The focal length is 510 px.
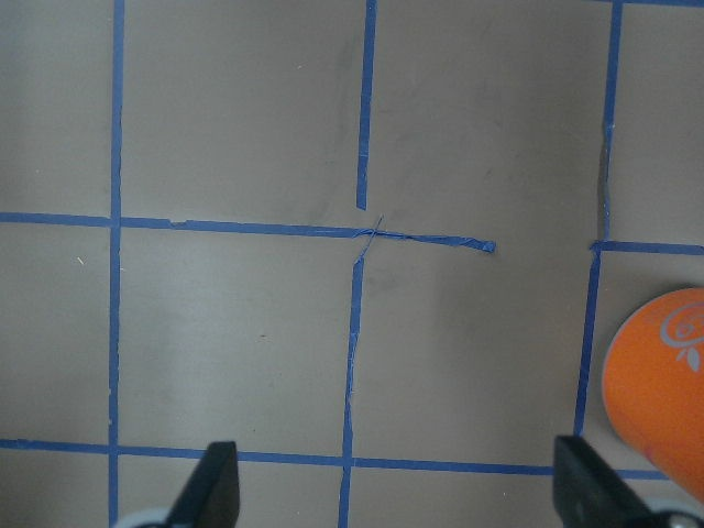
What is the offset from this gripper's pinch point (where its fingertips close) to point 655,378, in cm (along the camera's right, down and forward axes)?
(24.2, 3.8, 26.9)

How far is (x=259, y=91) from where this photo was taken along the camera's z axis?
0.495 metres

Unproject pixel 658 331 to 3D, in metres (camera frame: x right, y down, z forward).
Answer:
(0.271, 0.059, 0.452)

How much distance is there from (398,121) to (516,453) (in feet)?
1.186

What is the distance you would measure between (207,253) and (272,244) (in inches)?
2.59

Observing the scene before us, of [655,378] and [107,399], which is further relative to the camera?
[107,399]

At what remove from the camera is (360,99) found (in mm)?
495

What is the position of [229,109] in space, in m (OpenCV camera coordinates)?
(-0.121, -0.152, 0.497)

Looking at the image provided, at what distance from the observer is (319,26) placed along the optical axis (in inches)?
19.23

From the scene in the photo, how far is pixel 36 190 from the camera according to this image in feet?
1.662

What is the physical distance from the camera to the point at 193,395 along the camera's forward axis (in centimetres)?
52.8

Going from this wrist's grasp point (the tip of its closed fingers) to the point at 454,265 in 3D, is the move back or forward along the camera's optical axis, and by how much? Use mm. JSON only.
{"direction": "forward", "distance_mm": 352}

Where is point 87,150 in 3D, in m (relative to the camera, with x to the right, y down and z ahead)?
(-0.262, -0.114, 0.502)

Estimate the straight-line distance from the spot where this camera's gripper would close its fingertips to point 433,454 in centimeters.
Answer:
40.5

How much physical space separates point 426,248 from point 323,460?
0.246 meters

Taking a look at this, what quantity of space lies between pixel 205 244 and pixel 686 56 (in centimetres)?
50.4

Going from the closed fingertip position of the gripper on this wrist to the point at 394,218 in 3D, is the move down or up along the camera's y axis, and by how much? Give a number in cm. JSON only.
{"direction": "up", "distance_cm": 10.5}

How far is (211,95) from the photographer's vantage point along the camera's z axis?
49.6cm

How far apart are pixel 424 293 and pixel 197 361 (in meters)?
0.242

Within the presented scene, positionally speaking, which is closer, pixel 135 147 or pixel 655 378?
pixel 655 378

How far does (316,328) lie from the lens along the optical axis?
1.705 feet

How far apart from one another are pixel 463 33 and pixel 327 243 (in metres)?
0.241

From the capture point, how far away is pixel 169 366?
20.66 inches

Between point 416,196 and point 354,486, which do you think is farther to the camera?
point 354,486

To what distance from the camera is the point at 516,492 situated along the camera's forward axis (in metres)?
0.537
